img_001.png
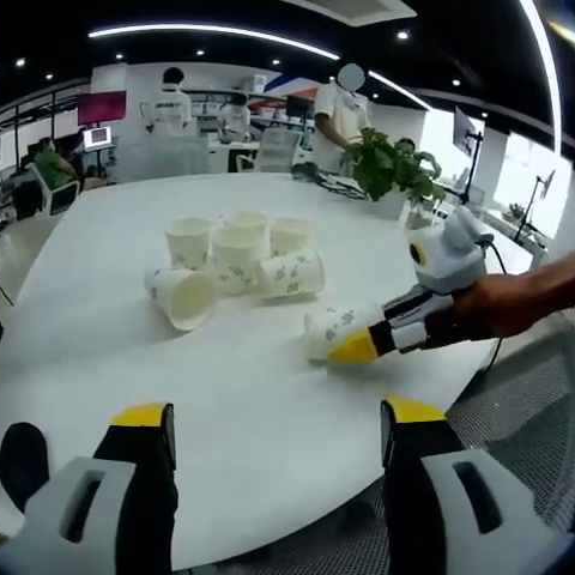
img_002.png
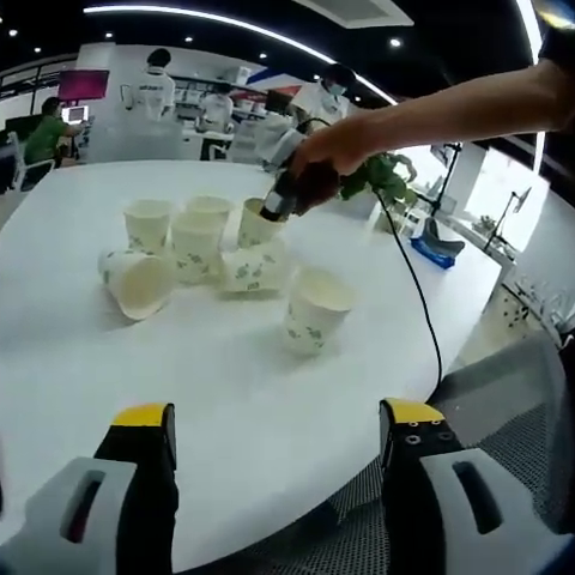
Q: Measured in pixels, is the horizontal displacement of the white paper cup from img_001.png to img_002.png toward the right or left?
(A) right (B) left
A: (B) left
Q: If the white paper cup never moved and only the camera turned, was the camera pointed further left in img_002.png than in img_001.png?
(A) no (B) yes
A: (A) no
